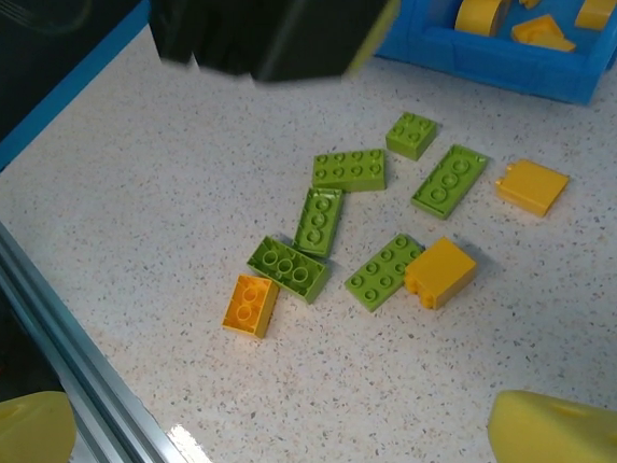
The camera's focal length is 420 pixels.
If something were placed exactly halfway between the green brick @ (452, 177) and the lime green lego @ (295, 272), would it appear to the left of the green brick @ (452, 177)? -> yes
Which side of the green brick @ (452, 177) is its far side from the gripper, left or right, as the camera sees it? -> right
